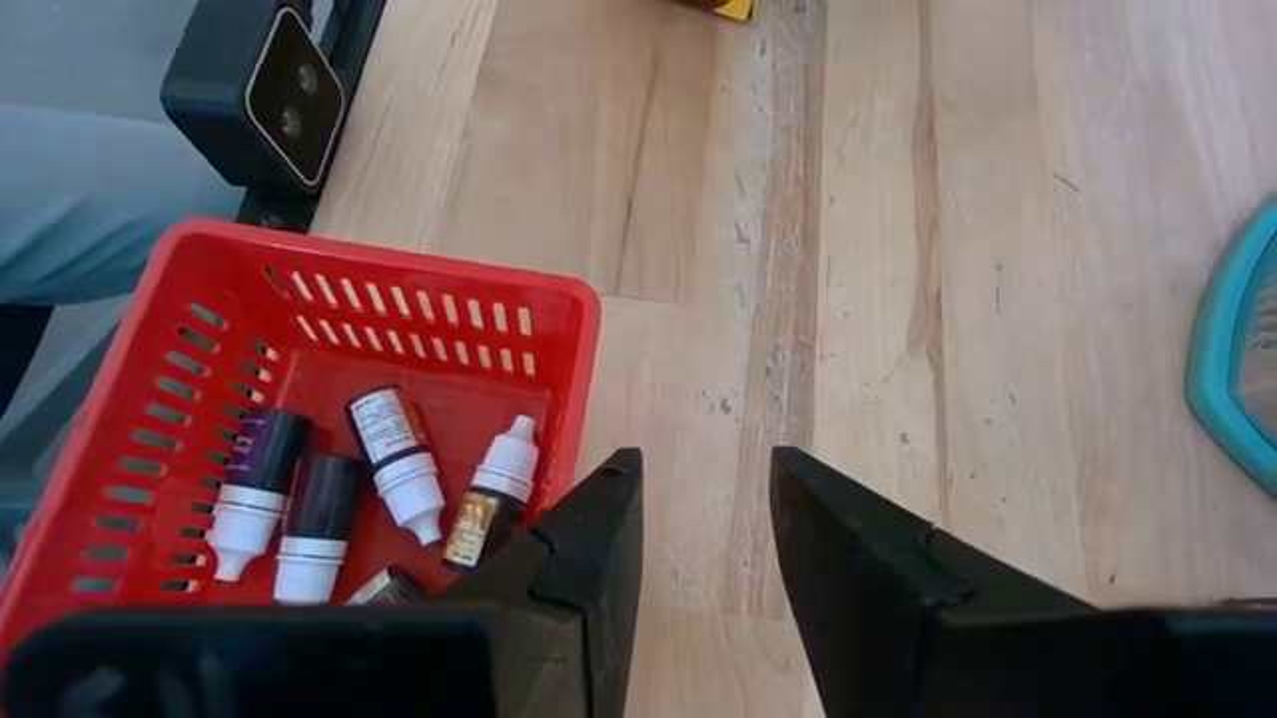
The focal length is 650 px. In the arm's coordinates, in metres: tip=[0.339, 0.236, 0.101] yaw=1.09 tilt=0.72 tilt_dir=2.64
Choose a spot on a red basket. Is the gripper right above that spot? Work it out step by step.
Red basket: pixel (282, 320)
Where the gripper would land: (671, 536)
Error right in the picture: about -0.118 m
Error up in the picture: about 0.058 m
Picture right, in the arm's axes = (cos(yaw), sin(yaw)) = (cos(1.09), sin(1.09)) = (0.462, 0.887)
Picture up, in the arm's axes = (-sin(yaw), cos(yaw)) = (-0.887, 0.462)
Move = error right * picture right + error up * picture up = -0.118 * (0.462, 0.887) + 0.058 * (-0.887, 0.462) = (-0.106, -0.078) m
Target = tip + move = (0.339, 0.236) + (-0.106, -0.078) = (0.233, 0.158) m
Length of the move = sqrt((-0.106)^2 + (-0.078)^2) = 0.132 m
Lined up (within 0.02 m)? 0.132 >= 0.02, so no
